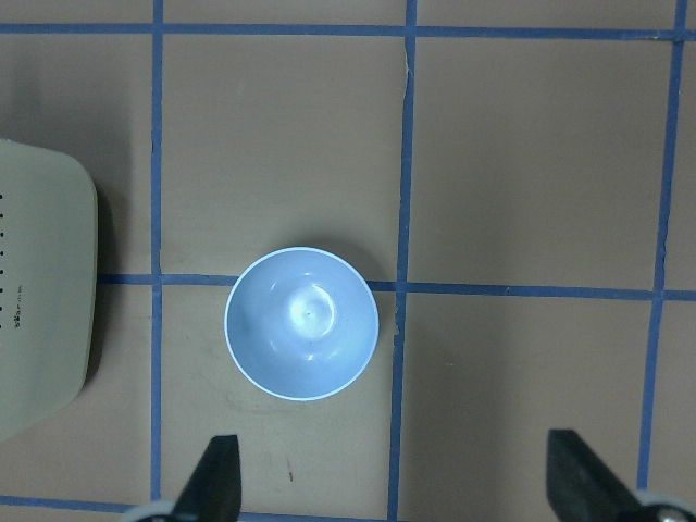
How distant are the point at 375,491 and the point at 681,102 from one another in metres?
0.471

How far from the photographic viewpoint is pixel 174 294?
50.2 cm

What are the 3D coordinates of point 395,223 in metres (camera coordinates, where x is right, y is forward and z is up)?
(0.043, 0.486, 0.038)

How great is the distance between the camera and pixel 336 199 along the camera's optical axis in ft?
1.599

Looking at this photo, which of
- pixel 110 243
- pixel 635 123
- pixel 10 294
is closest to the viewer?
pixel 10 294

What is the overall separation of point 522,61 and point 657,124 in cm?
13.8

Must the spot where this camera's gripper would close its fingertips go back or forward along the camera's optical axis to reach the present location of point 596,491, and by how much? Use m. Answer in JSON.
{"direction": "back", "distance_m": 0.046}

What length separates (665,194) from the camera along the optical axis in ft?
1.540

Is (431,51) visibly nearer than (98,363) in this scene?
Yes

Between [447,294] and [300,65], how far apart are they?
25.9 cm

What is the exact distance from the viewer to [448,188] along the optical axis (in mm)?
480

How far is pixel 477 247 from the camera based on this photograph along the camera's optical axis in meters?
0.482

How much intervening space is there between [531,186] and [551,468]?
37.6cm

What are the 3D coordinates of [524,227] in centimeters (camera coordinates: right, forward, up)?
(16.5, 47.8, 3.3)

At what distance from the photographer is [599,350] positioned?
1.580 feet

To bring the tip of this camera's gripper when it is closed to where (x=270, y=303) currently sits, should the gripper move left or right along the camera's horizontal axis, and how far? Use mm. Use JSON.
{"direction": "left", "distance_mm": 90}

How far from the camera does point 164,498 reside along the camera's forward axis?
1.693 feet

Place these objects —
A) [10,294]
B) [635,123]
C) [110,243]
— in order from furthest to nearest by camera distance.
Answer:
[110,243] → [635,123] → [10,294]

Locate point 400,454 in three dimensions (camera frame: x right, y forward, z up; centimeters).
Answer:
(5.0, 50.1, -19.0)

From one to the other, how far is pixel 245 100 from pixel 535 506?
0.487 meters

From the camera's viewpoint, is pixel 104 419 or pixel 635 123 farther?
pixel 104 419

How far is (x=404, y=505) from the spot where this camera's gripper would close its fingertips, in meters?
0.392

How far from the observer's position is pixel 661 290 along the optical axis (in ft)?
1.557

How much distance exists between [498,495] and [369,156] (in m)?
0.356

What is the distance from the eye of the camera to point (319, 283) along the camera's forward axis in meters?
0.490

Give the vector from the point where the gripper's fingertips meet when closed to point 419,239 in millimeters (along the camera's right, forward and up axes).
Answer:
(53, 325, 80)

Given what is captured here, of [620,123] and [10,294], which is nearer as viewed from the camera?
[10,294]
